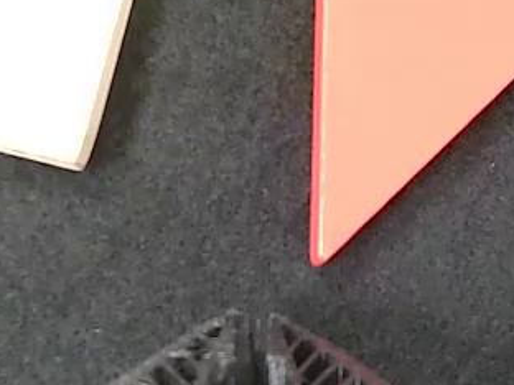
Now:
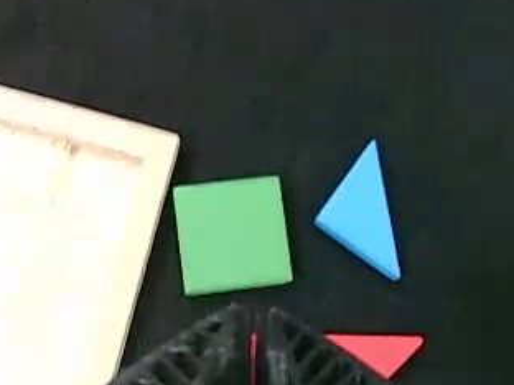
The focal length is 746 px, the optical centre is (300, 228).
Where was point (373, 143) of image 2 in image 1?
out of view
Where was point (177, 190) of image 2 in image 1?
out of view
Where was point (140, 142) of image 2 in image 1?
out of view
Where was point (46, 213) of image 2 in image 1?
out of view
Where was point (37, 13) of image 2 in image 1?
out of view
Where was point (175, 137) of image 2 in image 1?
out of view
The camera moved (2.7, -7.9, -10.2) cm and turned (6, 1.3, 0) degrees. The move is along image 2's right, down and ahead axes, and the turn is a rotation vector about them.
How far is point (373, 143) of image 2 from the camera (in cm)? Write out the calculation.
Match in image 1: out of view, so can't triangulate
Estimated depth ~ 25.6 cm
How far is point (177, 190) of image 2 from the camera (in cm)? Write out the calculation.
Match in image 1: out of view, so can't triangulate
Estimated depth ~ 24.4 cm
